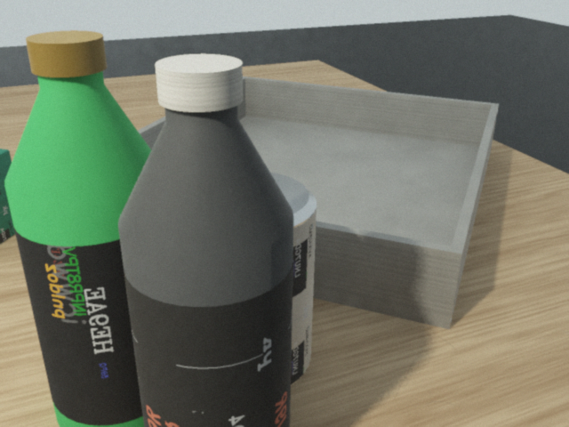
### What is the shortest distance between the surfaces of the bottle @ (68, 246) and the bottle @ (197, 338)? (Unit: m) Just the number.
0.005

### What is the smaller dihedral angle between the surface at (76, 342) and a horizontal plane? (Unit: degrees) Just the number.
90

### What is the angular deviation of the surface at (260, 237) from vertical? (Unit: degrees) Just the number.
28

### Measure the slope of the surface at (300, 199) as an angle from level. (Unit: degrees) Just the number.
0

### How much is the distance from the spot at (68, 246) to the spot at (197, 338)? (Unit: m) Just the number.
0.073

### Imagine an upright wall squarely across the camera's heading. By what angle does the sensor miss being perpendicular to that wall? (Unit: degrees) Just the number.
63

